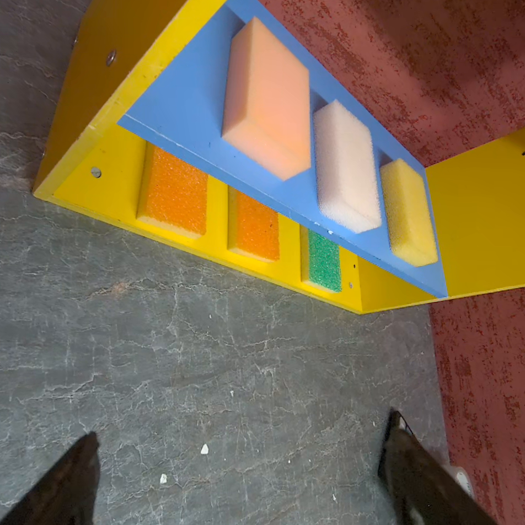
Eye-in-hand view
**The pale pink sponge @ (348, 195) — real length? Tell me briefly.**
Around 4.7 inches long.

